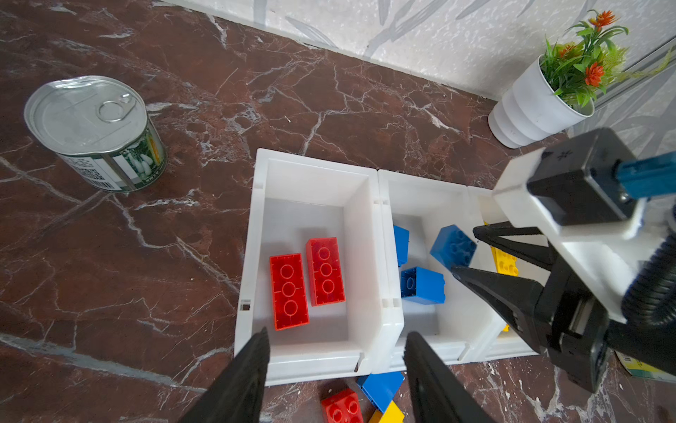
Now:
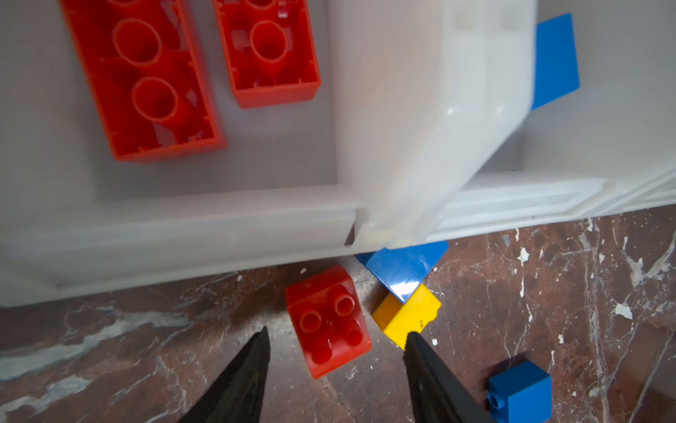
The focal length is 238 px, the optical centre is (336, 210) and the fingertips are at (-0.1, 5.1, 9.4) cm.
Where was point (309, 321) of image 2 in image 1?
[336, 416]
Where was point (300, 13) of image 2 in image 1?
[338, 277]
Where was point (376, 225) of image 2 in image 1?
[367, 360]
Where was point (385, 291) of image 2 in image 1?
[373, 407]
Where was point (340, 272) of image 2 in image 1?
[350, 391]
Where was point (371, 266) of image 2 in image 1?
[364, 388]
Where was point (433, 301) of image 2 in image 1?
[399, 413]
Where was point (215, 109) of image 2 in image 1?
[309, 311]
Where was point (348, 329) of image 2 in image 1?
[355, 421]
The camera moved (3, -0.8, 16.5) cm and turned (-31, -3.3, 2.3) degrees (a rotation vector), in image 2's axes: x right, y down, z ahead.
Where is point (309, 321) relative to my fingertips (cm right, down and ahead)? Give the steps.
Same point in image 1: (336, 416)
Lens distortion: small, but non-square pixels can throw off triangulation
Estimated depth: about 10.5 cm
Right of the camera: about -1.2 cm
Down from the camera: about 4.6 cm
From the fingertips = (right, down, depth) - fingertips = (-1.2, 4.6, 10.5) - (-0.1, 5.1, 9.4) = (-1.1, -0.5, 1.1) cm
If I closed now, would that point be between the fingertips? maybe
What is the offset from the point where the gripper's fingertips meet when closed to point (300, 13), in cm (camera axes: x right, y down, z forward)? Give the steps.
Same point in image 1: (338, 277)
Lens distortion: small, but non-square pixels can throw off triangulation
Estimated depth: about 8.5 cm
Right of the camera: about -1.3 cm
Down from the camera: about -6.6 cm
From the fingertips = (right, down, depth) - fingertips = (-1.3, -6.6, 8.5) - (-0.1, 5.1, 9.4) = (-1.2, -11.7, -0.9) cm
If I closed now, would that point be between the fingertips? no
